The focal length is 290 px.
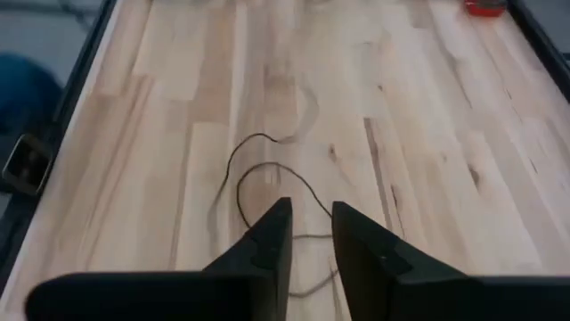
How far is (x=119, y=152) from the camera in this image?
1.063ft

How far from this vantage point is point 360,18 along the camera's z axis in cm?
50.1

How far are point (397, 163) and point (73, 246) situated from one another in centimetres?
36.4

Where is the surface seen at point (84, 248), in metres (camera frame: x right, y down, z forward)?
(-0.192, 0.082, 0.272)

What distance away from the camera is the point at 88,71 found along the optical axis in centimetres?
37.2

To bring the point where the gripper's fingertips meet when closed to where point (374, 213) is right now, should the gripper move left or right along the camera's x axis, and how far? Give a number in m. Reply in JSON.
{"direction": "right", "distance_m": 0.090}

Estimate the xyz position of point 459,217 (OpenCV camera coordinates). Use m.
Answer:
(0.204, 0.065, 0.339)

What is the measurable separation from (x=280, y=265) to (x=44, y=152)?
0.331 meters

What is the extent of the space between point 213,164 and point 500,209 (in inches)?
13.88

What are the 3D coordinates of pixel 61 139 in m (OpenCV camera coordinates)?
(-0.253, -0.026, 0.322)

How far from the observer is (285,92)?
1.306 feet

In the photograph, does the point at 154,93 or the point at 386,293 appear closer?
the point at 386,293

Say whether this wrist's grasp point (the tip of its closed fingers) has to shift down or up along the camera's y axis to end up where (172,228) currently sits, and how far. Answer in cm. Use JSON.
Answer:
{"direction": "down", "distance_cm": 4.9}

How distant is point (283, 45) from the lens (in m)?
0.443

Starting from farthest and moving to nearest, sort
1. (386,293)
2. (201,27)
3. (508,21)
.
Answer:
(508,21) → (201,27) → (386,293)

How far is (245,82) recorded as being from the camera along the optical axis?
0.398 metres

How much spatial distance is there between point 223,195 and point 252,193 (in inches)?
1.22

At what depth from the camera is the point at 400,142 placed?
382 mm

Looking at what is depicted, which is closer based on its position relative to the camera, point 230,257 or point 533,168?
point 230,257

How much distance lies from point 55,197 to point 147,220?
0.097 meters

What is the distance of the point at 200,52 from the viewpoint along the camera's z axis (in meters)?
0.415

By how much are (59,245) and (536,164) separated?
1.893 feet

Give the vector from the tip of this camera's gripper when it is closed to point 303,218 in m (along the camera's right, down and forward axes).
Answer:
(0.008, 0.042, 0.205)

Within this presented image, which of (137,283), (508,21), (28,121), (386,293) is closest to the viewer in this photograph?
(137,283)

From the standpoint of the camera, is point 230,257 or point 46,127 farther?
point 46,127

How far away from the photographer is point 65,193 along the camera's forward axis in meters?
0.294

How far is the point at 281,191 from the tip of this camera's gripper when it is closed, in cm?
21.8
